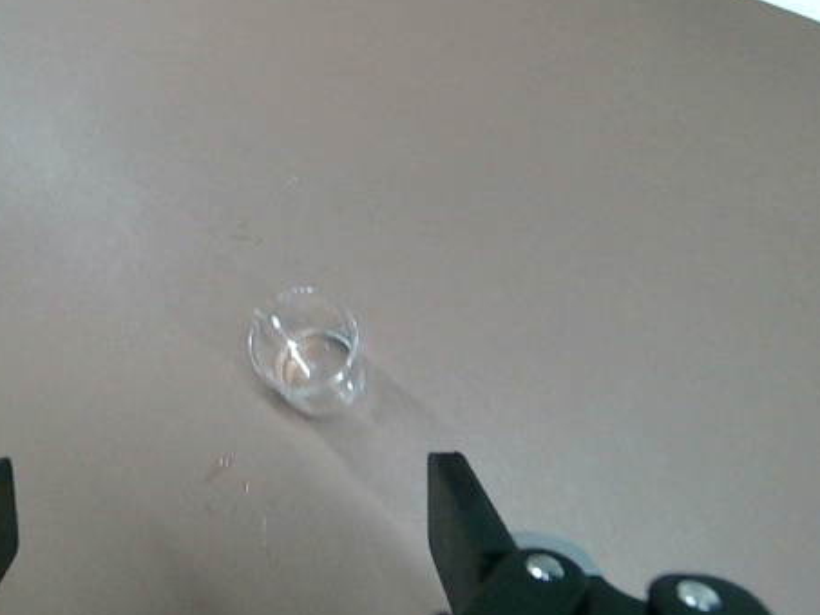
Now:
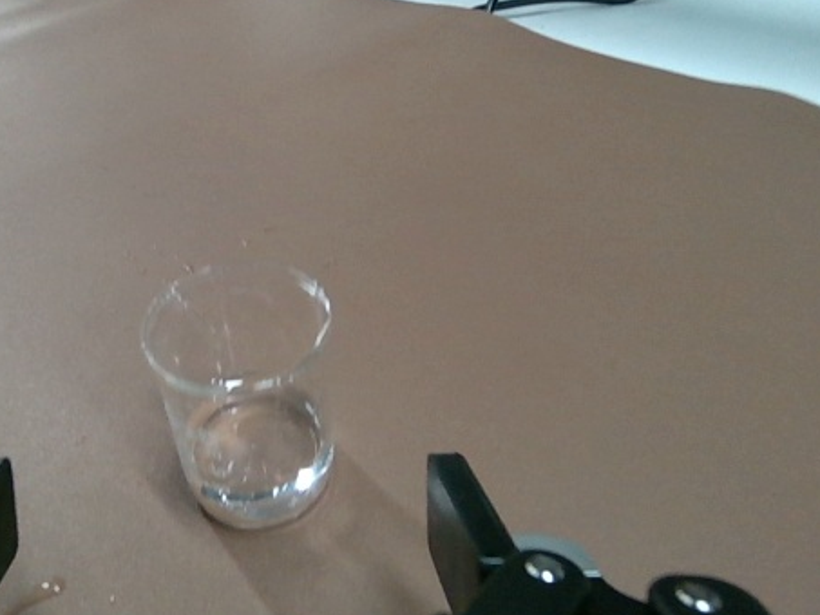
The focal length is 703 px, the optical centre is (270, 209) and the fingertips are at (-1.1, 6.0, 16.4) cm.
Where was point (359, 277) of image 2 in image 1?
[363, 220]
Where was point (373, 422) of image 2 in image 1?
[386, 336]
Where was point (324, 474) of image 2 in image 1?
[362, 378]
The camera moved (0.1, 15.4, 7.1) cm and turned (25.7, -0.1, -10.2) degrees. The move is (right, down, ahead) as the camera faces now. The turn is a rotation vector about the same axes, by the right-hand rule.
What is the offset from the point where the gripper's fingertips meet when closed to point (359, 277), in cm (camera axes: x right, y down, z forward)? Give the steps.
In image 1: (363, 220)
Lens distortion: small
With the camera's turn undone = (363, 220) rotated by (-25.7, 0.1, 10.2) degrees = (341, 579)
Shift in y = 579 - 277 = 302 px
Pixels from centre = 579 - 209 = 370 px
Depth = (focal length * move down - pixels from centre * move ahead) / shift = (703 * 15.4 - 370 * 7.1) / 302 = (10826.2 - 2627) / 302 = 8199.2 / 302 = 27.1 cm
Right of the camera = (x - centre x) * depth / focal length = (359 - 270) * 27.1 / 703 = 3.4 cm
Down from the camera = (y - centre y) * depth / focal length = (277 - 209) * 27.1 / 703 = 2.6 cm
Offset = (right, down, depth) - fingertips = (3.4, 2.6, 27.1) - (-1.1, 6.0, 16.4) = (4.5, -3.4, 10.7) cm
Between the fingers? no
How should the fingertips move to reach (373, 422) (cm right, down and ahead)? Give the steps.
In image 1: (386, 336)
Lens distortion: small
With the camera's turn undone = (386, 336) rotated by (-25.7, 0.1, 10.2) degrees = (351, 742)
Shift in y = 742 - 422 = 320 px
Pixels from centre = 742 - 209 = 533 px
Depth = (focal length * move down - pixels from centre * move ahead) / shift = (703 * 15.4 - 533 * 7.1) / 320 = (10826.2 - 3784.3) / 320 = 7041.9 / 320 = 22.0 cm
Right of the camera = (x - centre x) * depth / focal length = (373 - 270) * 22.0 / 703 = 3.2 cm
Down from the camera = (y - centre y) * depth / focal length = (422 - 209) * 22.0 / 703 = 6.7 cm
Offset = (right, down, depth) - fingertips = (3.2, 6.7, 22.0) - (-1.1, 6.0, 16.4) = (4.3, 0.7, 5.6) cm
Between the fingers? no
